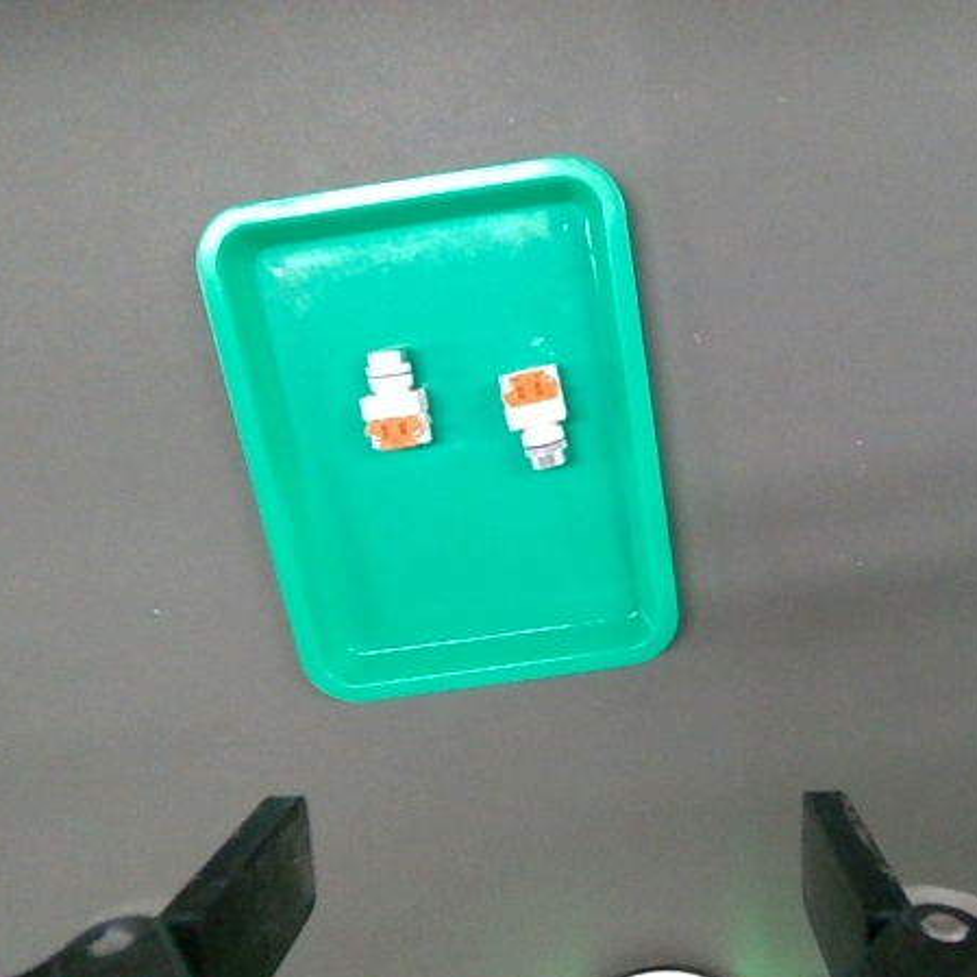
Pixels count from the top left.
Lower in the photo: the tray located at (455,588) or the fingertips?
The fingertips.

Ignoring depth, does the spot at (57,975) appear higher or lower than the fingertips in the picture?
Lower.

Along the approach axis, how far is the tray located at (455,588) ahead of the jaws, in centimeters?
43.5 centimeters.

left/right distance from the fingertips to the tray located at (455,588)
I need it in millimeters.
Left 102 millimeters.

